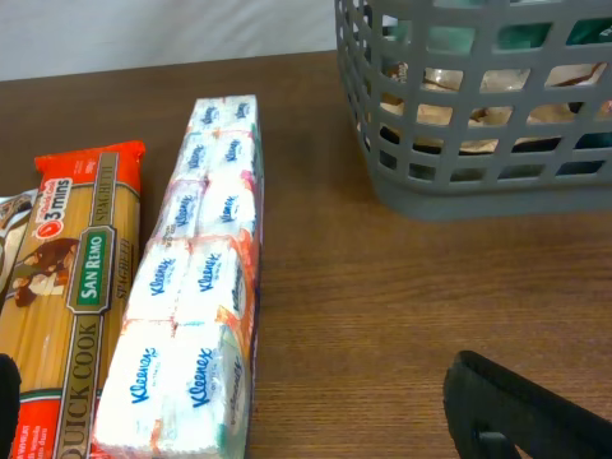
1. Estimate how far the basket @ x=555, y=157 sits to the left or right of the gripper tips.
Right by 0.197 meters.
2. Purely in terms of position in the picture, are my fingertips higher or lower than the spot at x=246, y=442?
Higher.
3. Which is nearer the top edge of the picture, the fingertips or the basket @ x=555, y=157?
The basket @ x=555, y=157.
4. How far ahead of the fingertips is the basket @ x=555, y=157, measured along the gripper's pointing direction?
0.184 meters.
